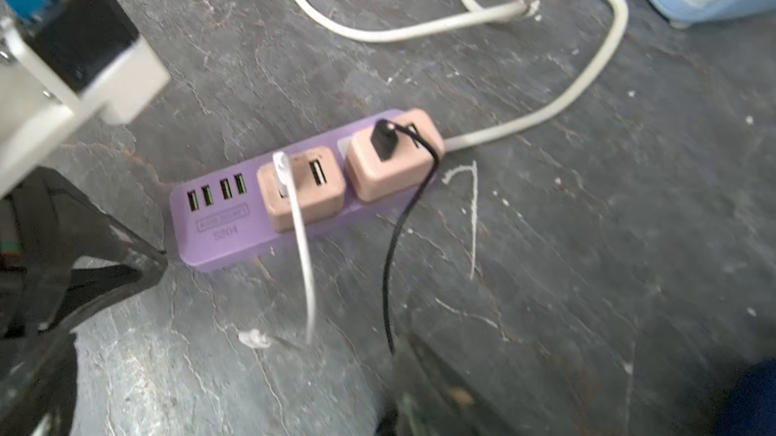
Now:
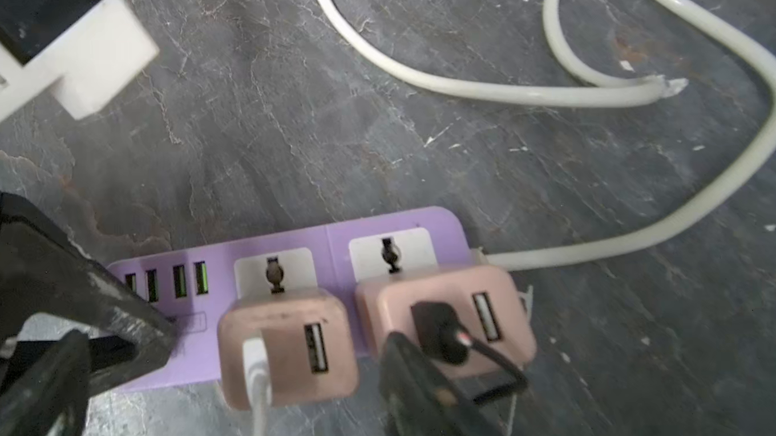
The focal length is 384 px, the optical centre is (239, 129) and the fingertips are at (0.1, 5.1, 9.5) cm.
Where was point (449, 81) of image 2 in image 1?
[391, 32]
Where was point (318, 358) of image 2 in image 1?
[320, 176]
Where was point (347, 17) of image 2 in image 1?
[319, 10]
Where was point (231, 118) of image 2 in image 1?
[246, 90]
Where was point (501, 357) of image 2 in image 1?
[429, 144]
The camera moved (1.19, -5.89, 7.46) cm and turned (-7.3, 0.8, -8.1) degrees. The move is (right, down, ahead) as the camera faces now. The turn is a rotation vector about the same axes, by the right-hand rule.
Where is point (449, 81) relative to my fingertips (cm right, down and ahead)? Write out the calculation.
In image 1: (391, 32)
Lens distortion: small, but non-square pixels can throw off triangulation
Depth by eye ≈ 17.8 cm
Right of the camera = (x - centre x) · depth / focal length = (449 - 239) · 17.8 / 384 = 9.7 cm
Down from the camera = (y - centre y) · depth / focal length = (81 - 129) · 17.8 / 384 = -2.2 cm
Offset = (right, down, depth) - fingertips = (9.7, -2.2, 17.8) - (0.1, 5.1, 9.5) = (9.6, -7.3, 8.3) cm
Between the fingers? no
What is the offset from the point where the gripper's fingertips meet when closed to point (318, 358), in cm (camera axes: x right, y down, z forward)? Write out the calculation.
In image 1: (320, 176)
Lens distortion: small
Without the rotation = (320, 176) rotated by (7.3, -0.8, 8.1) degrees = (310, 137)
Parallax in y = 137 - 358 = -221 px
Pixels from centre = 137 - 129 = 8 px
Depth = (focal length · move down - pixels from centre · move ahead) / parallax = (384 · (-5.89) - 8 · 7.46) / (-221) = (-2261.76 - 59.68) / (-221) = -2321.44 / (-221) = 10.5 cm
Right of the camera ≈ 2.2 cm
Down from the camera ≈ 5.9 cm
Offset = (right, down, depth) - fingertips = (2.2, 5.9, 10.5) - (0.1, 5.1, 9.5) = (2.1, 0.8, 1.0) cm
Between the fingers? maybe
